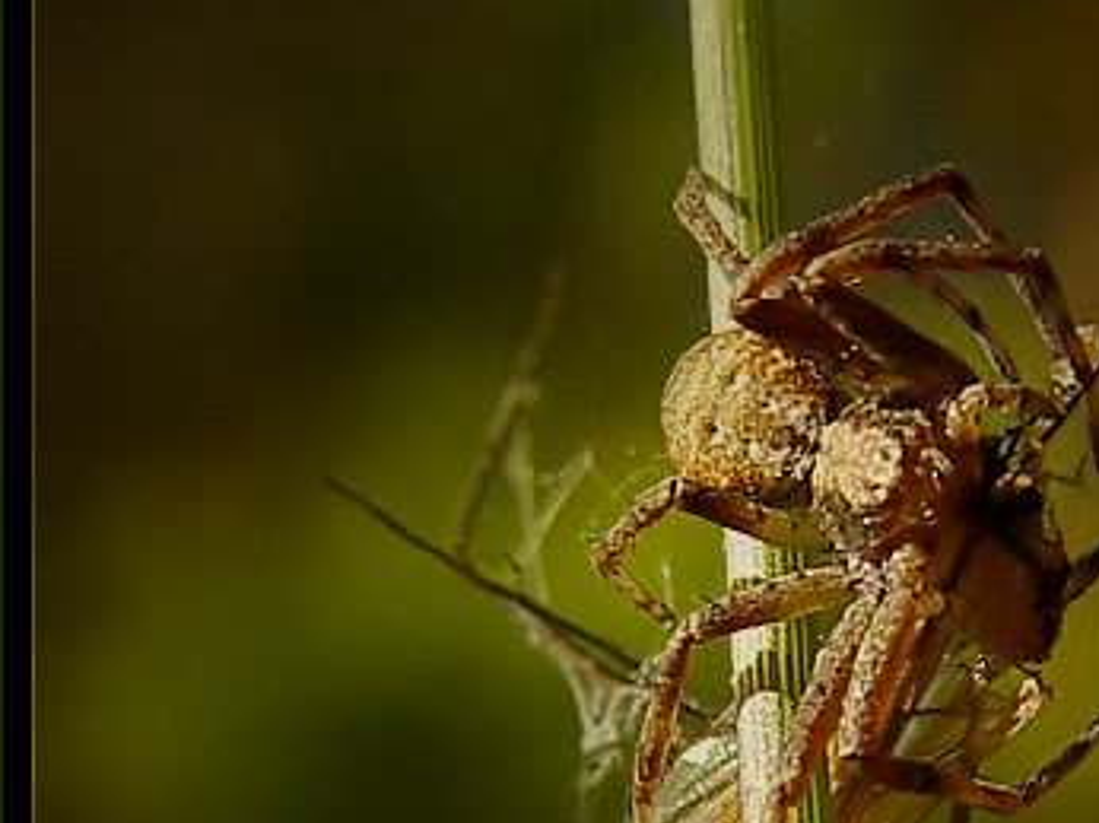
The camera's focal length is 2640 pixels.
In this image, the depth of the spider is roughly 56 millimetres.
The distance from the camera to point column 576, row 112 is 82 millimetres.
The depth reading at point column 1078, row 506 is 57 millimetres.
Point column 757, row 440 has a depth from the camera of 59 millimetres.
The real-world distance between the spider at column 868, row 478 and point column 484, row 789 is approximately 26 millimetres.
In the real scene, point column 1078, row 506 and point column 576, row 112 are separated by 31 millimetres, point to point.
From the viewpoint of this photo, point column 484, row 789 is 79 millimetres away.
